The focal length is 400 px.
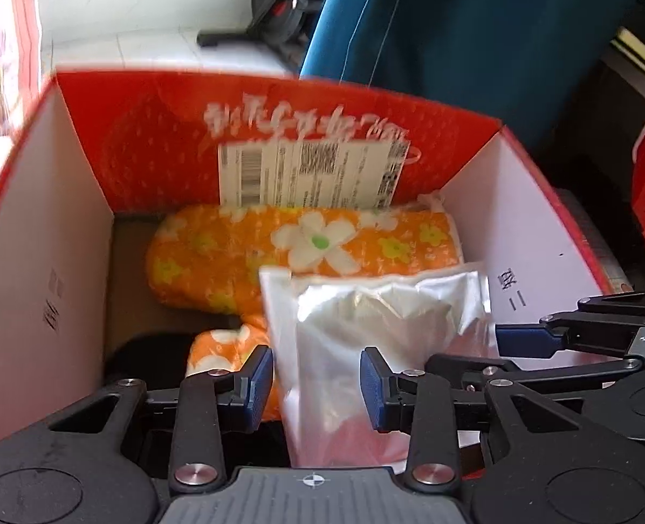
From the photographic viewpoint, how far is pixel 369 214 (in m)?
0.274

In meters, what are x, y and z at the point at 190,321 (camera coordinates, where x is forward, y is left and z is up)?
(0.232, 0.079, -0.035)

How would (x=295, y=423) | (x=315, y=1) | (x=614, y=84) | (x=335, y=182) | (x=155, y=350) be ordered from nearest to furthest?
(x=295, y=423)
(x=155, y=350)
(x=335, y=182)
(x=614, y=84)
(x=315, y=1)

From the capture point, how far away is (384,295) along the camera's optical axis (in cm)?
17.9

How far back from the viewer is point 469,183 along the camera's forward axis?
0.292 metres

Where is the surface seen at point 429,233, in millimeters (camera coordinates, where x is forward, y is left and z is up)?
(266, -72, 19)

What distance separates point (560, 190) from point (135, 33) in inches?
70.40

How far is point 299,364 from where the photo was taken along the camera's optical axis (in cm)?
15.2

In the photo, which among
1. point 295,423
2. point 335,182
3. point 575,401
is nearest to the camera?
point 575,401

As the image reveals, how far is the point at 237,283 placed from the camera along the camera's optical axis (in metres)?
0.223

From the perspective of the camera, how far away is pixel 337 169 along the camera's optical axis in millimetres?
276

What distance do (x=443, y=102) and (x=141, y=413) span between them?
0.414m

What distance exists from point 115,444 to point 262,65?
1.683m

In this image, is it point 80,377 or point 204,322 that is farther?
point 204,322

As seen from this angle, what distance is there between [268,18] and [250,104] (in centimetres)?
150.7

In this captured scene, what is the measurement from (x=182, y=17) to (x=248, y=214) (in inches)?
69.83

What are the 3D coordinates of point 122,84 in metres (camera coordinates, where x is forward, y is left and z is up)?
(0.189, 0.111, 0.099)

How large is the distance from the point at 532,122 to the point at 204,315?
414 mm

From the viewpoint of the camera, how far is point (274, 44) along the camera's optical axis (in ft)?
4.886

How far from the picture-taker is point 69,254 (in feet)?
0.598

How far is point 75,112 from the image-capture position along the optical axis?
0.190m

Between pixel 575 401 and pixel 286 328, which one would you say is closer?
pixel 575 401

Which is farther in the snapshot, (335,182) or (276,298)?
(335,182)
